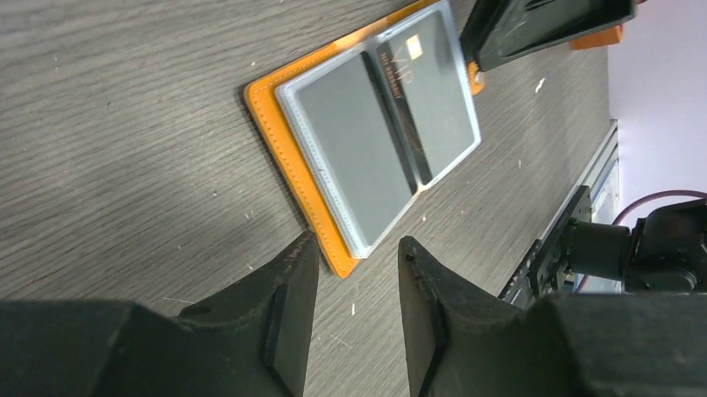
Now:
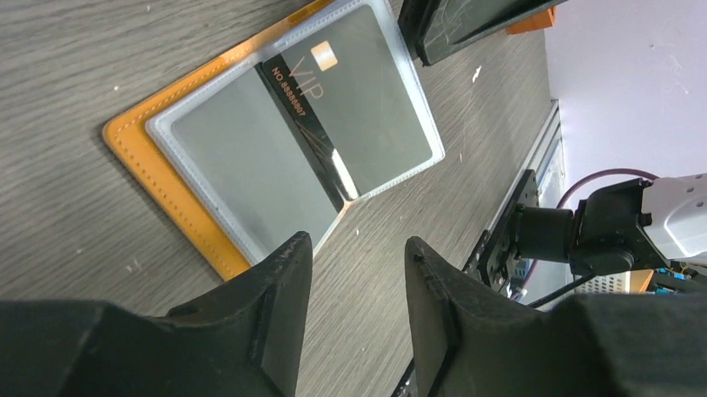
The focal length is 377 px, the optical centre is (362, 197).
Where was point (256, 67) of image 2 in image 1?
[362, 54]
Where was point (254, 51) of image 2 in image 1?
[359, 41]
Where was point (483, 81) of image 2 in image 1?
[545, 92]
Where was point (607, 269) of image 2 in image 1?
[666, 288]
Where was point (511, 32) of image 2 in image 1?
[575, 47]
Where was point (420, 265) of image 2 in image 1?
on the gripper
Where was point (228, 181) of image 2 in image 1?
[330, 151]
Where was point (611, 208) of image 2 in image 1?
[674, 226]
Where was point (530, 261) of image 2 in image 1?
[580, 276]
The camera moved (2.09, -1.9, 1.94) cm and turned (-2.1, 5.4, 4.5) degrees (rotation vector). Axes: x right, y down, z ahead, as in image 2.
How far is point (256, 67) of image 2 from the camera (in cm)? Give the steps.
Same point in image 1: (362, 54)
Lens distortion: small
With the camera's turn undone = (362, 54) rotated by (2.1, -5.4, -4.5) degrees = (314, 39)
Shift in x = 314 − 256 = 58 px
Pixels from centre = 314 − 362 = -48 px
Depth = (focal length × move right − pixels from centre × move ahead) ÷ shift = (377 × 2.09 − (-48) × 1.94) ÷ 58 = (787.93 − (-93.12)) ÷ 58 = 881.05 ÷ 58 = 15.2 cm
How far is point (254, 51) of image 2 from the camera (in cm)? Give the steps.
Same point in image 1: (359, 41)
Lens distortion: small
With the camera's turn undone = (359, 41) rotated by (2.1, -5.4, -4.5) degrees = (310, 26)
Shift in x = 310 − 254 = 56 px
Pixels from centre = 310 − 362 = -52 px
Depth = (focal length × move right − pixels from centre × move ahead) ÷ shift = (377 × 2.09 − (-52) × 1.94) ÷ 56 = (787.93 − (-100.88)) ÷ 56 = 888.81 ÷ 56 = 15.9 cm
